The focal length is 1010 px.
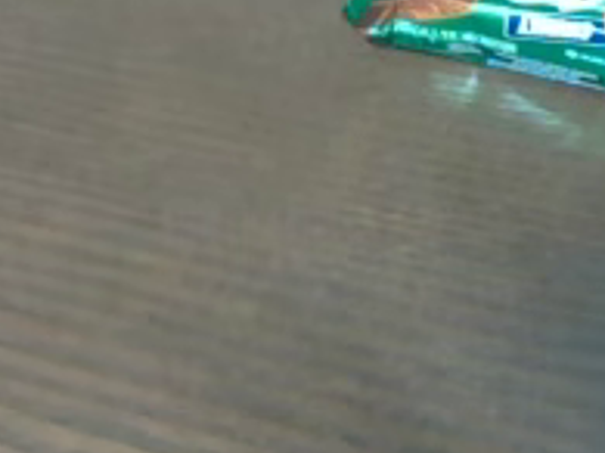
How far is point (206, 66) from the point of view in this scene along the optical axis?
28.6 centimetres

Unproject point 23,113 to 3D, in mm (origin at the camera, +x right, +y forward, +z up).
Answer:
(-70, 285, 30)

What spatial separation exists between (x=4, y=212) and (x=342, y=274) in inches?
3.33

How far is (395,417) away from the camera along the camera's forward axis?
0.220 meters

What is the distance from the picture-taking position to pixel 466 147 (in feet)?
0.846

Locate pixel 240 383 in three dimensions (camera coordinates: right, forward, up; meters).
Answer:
(-0.012, 0.232, -0.034)

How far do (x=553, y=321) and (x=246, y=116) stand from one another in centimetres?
9.9

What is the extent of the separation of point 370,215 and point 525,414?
6.4 cm

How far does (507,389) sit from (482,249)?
0.037m

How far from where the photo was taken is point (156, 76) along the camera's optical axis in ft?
0.940

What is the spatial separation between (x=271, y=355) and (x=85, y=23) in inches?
4.77

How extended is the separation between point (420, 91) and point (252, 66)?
47 millimetres

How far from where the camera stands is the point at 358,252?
0.245 m

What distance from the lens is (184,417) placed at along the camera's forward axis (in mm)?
229

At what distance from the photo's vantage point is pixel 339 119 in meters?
0.269

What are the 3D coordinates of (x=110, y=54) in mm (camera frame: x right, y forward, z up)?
(-50, 293, 47)

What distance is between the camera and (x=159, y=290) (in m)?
0.248

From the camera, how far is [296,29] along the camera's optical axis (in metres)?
0.290
